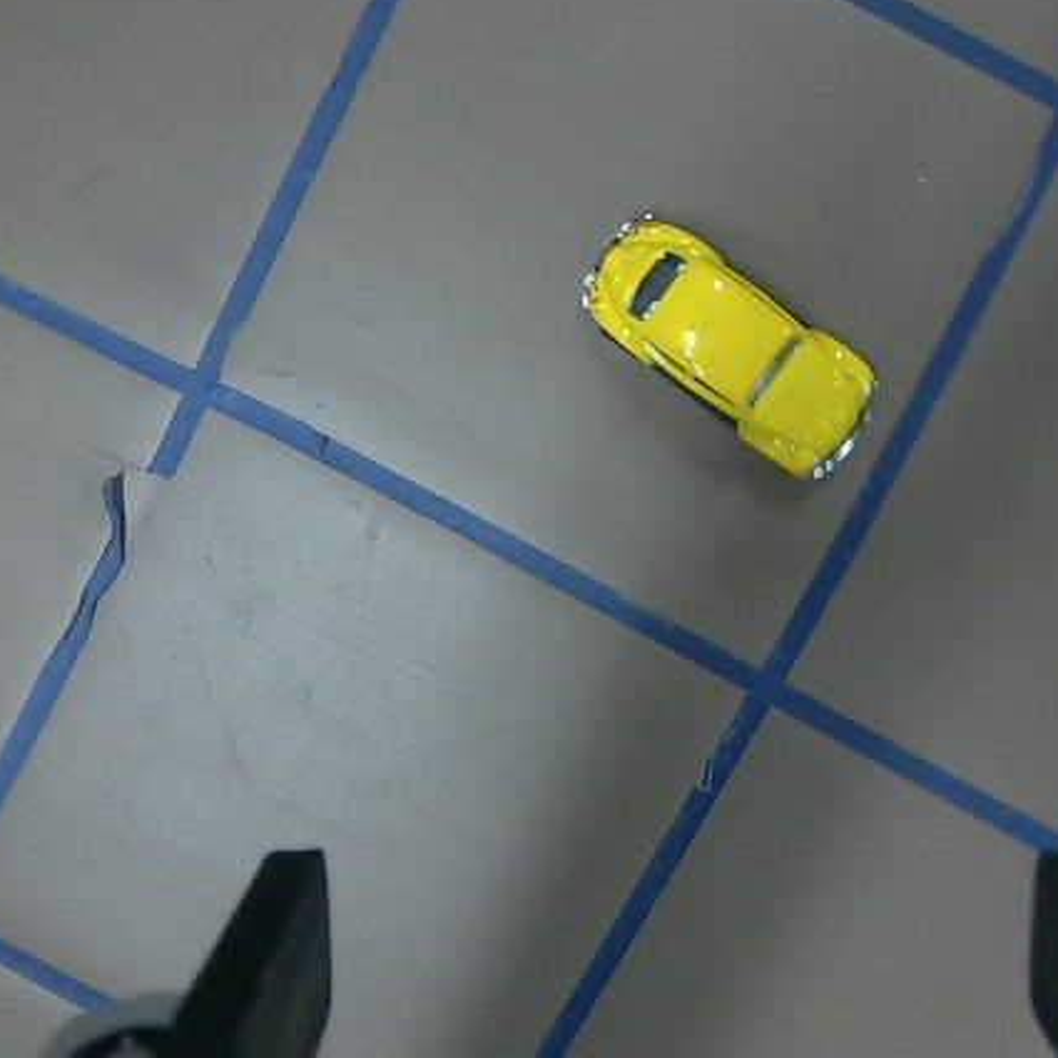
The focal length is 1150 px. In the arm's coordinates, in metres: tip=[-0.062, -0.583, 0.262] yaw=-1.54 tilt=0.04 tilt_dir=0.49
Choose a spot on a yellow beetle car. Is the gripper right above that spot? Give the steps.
Yellow beetle car: at (792, 392)
Where the gripper would land: (627, 563)
Error right in the picture: about 0.057 m
Error up in the picture: about 0.064 m
Picture right, in the arm's axes = (cos(yaw), sin(yaw)) = (cos(-1.54), sin(-1.54)) = (0.031, -1.000)
Picture up, in the arm's axes = (-sin(yaw), cos(yaw)) = (1.000, 0.031)
Move = error right * picture right + error up * picture up = 0.057 * (0.031, -1.000) + 0.064 * (1.000, 0.031) = (0.066, -0.055) m
Goal = tip + move = (-0.062, -0.583) + (0.066, -0.055) = (0.004, -0.638) m
Distance to move = sqrt(0.066^2 + (-0.055)^2) = 0.086 m
Lined up (within 0.02 m)? 0.086 >= 0.02, so no
